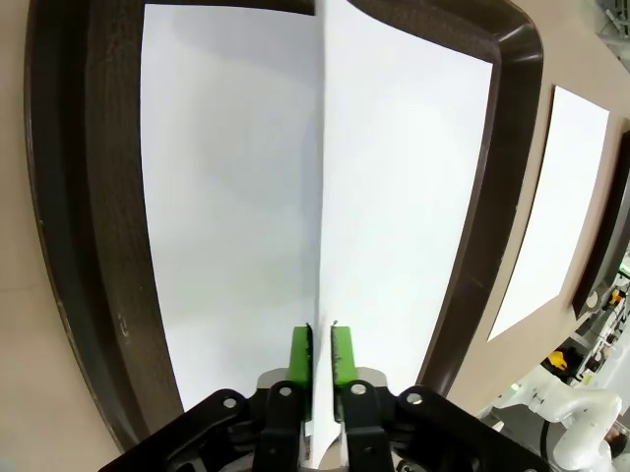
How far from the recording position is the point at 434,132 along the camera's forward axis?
0.659 feet

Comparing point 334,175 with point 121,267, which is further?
point 334,175

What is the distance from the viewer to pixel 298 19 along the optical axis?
136 mm

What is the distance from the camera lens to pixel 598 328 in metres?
1.878

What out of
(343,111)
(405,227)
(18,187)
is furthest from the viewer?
(405,227)

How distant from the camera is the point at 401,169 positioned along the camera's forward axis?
200 millimetres

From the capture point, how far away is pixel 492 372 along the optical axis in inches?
17.80

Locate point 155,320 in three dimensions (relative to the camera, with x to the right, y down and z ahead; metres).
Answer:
(-0.080, 0.041, 0.162)

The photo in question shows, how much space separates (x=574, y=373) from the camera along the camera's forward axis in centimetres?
190.4

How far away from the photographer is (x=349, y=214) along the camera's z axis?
195 mm

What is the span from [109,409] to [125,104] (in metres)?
0.151

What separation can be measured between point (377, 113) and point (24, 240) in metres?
0.184

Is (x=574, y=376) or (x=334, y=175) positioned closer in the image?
(x=334, y=175)

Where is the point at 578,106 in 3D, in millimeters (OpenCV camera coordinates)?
(292, -147, 297)

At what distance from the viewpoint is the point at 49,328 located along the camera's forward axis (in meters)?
0.140

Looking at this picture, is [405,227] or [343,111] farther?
[405,227]

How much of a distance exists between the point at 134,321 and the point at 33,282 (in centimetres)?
5.5

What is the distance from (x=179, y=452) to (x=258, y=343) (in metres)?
0.125

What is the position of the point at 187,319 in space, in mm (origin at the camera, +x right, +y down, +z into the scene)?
(-65, 41, 170)

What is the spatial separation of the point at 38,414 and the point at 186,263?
143 millimetres

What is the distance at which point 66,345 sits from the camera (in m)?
0.147

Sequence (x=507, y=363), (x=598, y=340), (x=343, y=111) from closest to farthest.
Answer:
(x=343, y=111) < (x=507, y=363) < (x=598, y=340)

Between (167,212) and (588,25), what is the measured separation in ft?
1.487
